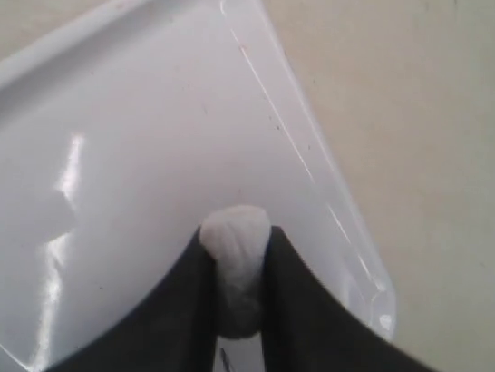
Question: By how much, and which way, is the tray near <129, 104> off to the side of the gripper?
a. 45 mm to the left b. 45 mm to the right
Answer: a

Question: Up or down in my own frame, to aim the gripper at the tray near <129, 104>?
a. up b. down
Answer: a

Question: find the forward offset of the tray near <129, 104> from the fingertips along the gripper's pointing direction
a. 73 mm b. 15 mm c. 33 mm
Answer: a

